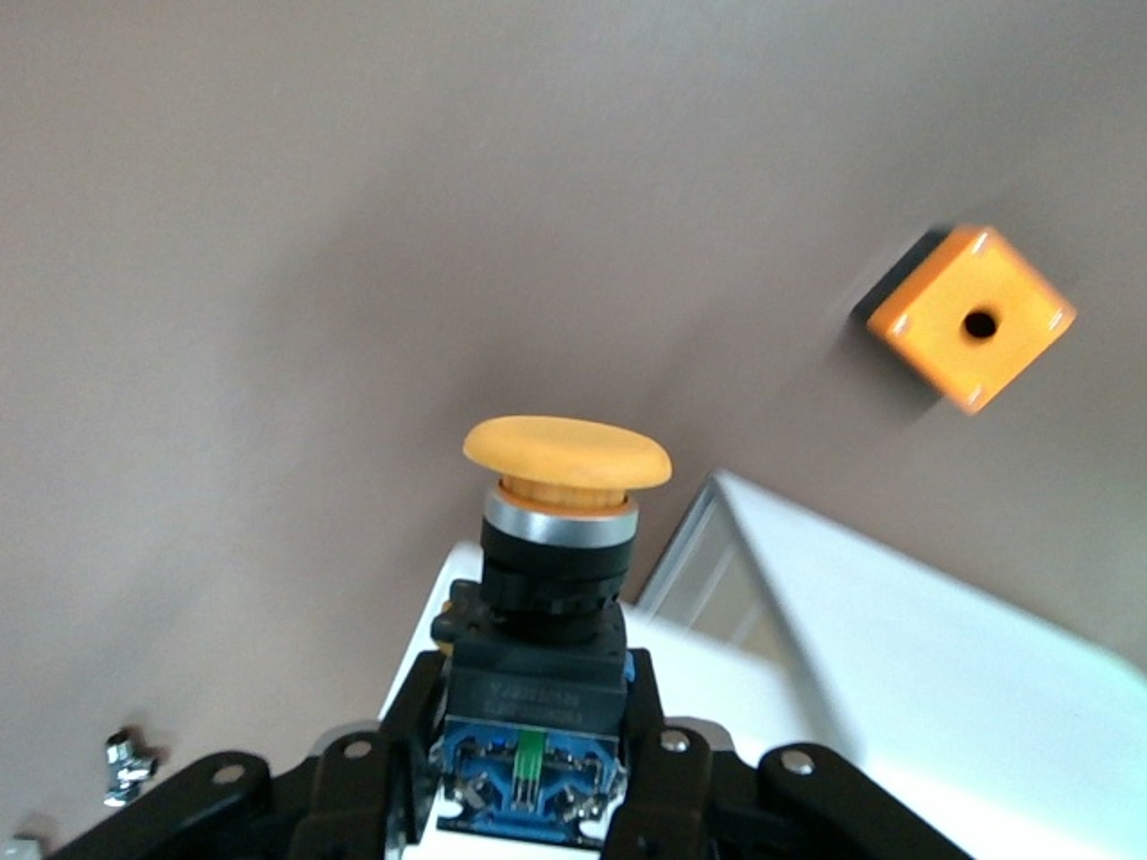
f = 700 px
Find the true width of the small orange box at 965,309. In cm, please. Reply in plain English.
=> The small orange box at 965,309 has a width of 9.9 cm.
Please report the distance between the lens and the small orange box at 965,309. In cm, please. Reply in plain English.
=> The range from the camera to the small orange box at 965,309 is 38.8 cm.
